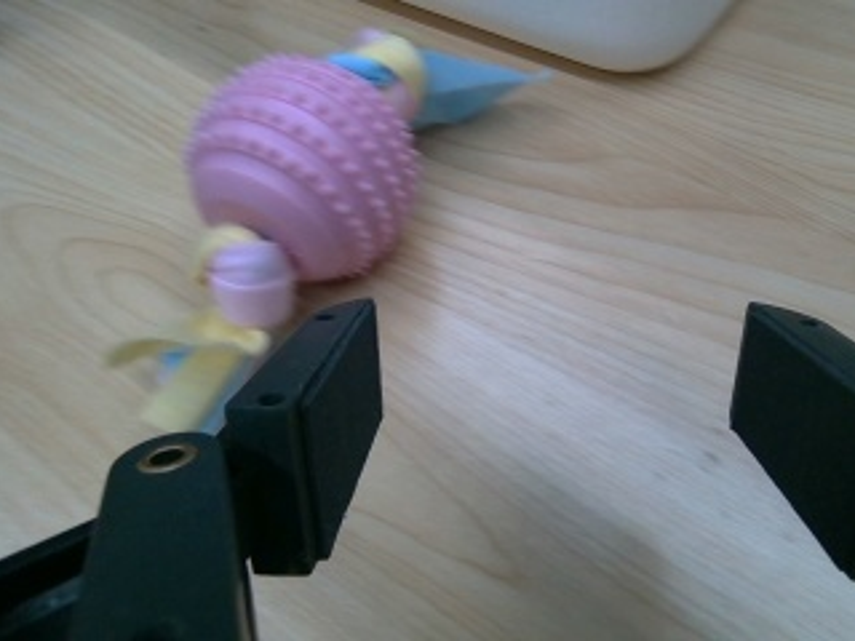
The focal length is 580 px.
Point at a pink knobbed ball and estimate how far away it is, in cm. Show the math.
Pixel: (303, 174)
Opposite edges: (262, 236), (360, 77)
Size in the image = sqrt((360 - 262)^2 + (236 - 77)^2) = 187 px
Actual size: about 4.5 cm
Depth = focal length * actual size / size in the image = 580 * 4.5 / 187 = 14.0 cm
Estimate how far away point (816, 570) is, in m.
0.124
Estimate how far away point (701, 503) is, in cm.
13.2
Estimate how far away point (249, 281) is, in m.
0.131
